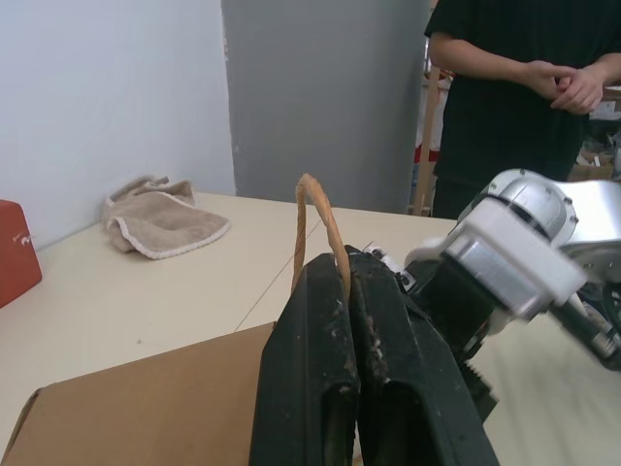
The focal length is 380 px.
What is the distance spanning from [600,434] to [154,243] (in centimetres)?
63.1

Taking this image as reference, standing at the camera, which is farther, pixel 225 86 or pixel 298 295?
pixel 225 86

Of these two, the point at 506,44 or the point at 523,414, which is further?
the point at 506,44

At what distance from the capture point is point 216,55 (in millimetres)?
1065

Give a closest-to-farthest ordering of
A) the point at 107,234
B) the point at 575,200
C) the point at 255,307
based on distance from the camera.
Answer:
the point at 575,200 < the point at 255,307 < the point at 107,234

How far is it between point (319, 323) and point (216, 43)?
1154 mm

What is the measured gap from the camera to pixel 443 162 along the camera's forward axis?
1.019m

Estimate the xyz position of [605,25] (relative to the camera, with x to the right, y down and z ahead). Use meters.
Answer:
(0.672, -0.474, 0.885)

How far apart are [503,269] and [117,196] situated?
80.9 cm

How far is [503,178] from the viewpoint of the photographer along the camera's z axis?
0.227 meters

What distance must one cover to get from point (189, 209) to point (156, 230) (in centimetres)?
10.2

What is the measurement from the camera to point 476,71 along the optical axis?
3.000ft

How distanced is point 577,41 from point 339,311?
3.675 feet

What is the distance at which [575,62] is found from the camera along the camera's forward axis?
898mm

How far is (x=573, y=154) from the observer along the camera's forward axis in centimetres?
95.8

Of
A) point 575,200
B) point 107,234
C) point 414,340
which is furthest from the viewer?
point 107,234

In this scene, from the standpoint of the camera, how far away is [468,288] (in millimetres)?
161

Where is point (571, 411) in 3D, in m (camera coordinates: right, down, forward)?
(0.240, 0.163, 0.356)

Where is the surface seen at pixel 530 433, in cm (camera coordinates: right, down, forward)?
(19.1, 17.3, 33.6)

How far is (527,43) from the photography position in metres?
0.895

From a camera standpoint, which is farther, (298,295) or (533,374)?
(533,374)

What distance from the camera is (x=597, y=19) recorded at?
88.1cm

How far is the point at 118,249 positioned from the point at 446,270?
64.3 centimetres
